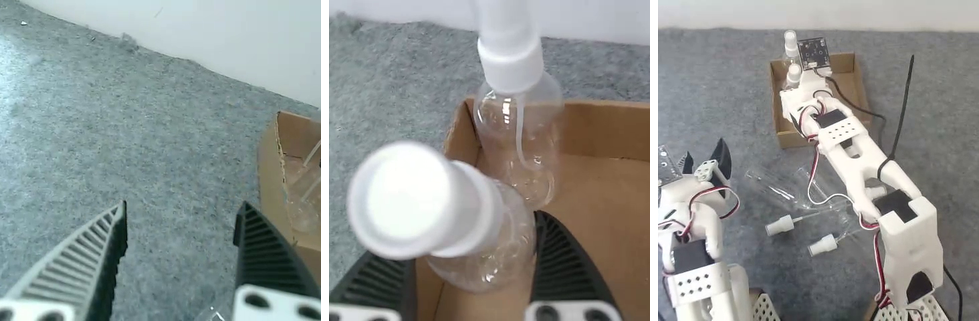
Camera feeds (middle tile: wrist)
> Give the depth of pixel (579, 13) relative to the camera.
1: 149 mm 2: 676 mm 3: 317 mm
3
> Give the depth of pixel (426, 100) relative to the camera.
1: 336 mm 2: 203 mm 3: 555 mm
1
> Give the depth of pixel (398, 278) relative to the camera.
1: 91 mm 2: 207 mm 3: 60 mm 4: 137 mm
1
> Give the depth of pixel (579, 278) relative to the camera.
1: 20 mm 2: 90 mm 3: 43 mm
2
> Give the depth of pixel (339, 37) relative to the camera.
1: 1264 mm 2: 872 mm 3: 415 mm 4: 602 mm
3
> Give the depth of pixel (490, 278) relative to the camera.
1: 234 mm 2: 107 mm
2
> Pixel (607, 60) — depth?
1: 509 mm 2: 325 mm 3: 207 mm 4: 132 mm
2
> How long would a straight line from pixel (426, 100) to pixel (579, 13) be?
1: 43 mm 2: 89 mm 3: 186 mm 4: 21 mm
3
